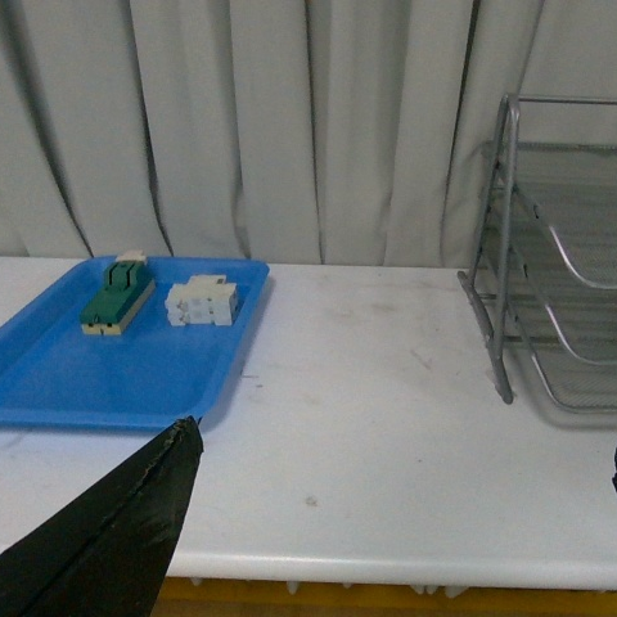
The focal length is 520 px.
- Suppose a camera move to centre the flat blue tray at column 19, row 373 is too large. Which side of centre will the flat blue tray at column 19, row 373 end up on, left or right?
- right
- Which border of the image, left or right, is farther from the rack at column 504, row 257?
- left
